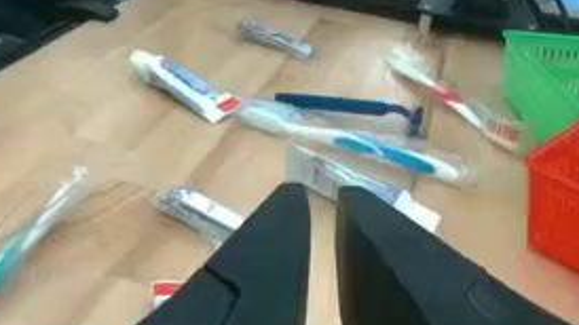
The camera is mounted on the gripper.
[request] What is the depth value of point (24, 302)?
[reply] Roughly 13.0 inches.
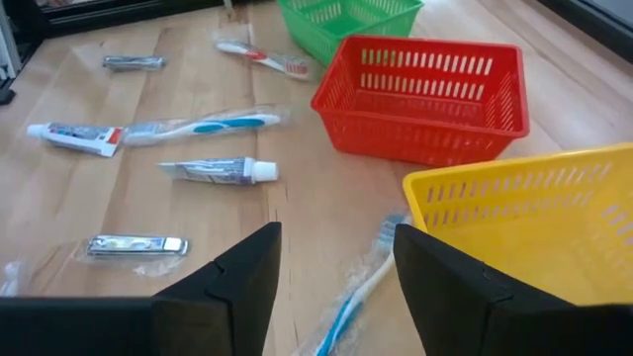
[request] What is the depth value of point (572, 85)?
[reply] Roughly 12.3 inches.
